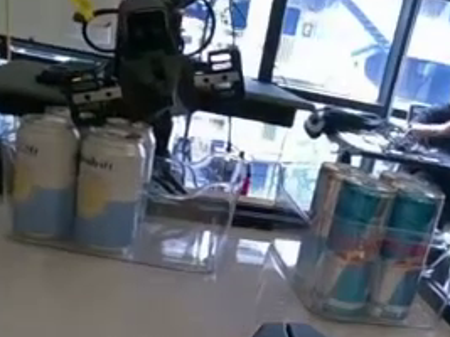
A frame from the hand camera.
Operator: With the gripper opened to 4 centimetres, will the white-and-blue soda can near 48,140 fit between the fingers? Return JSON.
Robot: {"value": false}
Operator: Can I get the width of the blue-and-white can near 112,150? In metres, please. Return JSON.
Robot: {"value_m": 0.068}
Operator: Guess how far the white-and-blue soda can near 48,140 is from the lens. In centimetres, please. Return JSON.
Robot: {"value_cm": 54.4}
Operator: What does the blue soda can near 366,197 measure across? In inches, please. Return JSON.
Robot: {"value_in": 1.9}
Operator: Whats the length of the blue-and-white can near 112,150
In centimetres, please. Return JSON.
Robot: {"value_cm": 13.5}
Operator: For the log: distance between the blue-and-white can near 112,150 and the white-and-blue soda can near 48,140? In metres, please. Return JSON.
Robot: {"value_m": 0.063}
